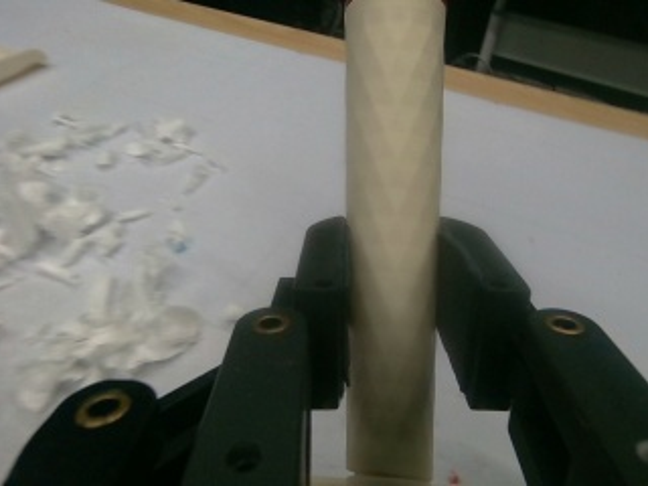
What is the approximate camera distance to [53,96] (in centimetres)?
37.1

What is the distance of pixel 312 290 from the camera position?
0.078m

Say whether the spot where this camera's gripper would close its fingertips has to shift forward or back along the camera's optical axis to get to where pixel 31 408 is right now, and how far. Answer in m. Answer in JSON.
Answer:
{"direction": "forward", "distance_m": 0.079}

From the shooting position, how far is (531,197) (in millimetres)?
293

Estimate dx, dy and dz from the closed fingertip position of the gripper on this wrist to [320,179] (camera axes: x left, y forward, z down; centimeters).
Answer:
(1.8, 19.1, -5.2)

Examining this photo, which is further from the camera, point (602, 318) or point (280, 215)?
point (280, 215)

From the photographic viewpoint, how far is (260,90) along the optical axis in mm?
389

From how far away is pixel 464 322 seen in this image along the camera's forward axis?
0.263 feet

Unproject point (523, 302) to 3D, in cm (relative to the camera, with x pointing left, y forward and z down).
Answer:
(-3.5, 7.5, 1.0)

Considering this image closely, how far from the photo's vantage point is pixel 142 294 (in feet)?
0.761

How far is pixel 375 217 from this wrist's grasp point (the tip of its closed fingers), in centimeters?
2.4

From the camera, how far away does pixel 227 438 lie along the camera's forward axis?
53mm

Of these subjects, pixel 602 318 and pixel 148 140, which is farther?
pixel 148 140

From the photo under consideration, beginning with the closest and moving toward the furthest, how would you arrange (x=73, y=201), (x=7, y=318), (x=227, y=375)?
(x=227, y=375), (x=7, y=318), (x=73, y=201)

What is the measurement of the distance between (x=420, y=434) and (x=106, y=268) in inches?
7.96

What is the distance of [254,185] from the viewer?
0.972 feet

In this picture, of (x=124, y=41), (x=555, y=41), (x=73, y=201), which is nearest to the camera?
(x=73, y=201)

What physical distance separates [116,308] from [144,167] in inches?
4.68

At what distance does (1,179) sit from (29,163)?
0.067 ft

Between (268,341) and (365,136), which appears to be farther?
(365,136)

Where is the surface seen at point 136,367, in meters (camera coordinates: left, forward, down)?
(0.084, 0.203, 0.056)

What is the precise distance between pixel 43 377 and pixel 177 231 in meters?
0.099

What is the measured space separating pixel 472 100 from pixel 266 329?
371mm

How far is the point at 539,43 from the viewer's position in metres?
1.419

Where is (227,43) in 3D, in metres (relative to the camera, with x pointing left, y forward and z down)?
(0.097, 0.455, -0.203)

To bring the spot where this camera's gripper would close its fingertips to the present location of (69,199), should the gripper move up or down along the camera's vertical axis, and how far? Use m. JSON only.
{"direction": "up", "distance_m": 0.035}

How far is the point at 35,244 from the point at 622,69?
166.9cm
